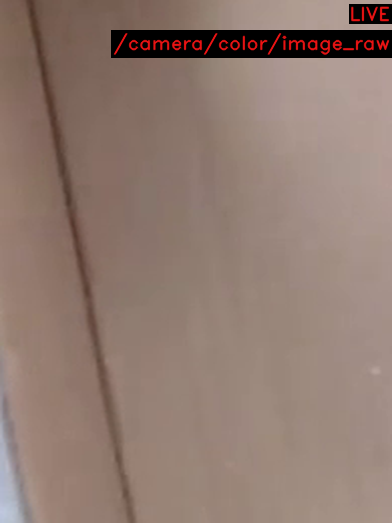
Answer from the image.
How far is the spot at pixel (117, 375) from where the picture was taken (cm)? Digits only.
14.4
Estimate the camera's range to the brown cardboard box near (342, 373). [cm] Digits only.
14.4
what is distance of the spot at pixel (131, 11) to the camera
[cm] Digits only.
14.7
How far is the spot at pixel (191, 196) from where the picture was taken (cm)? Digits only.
14.5
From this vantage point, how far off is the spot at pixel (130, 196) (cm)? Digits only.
14.5
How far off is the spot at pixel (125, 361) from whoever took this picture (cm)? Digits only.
14.5
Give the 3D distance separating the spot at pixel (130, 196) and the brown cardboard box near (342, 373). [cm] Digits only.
4.3
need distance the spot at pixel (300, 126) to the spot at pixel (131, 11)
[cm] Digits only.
3.1
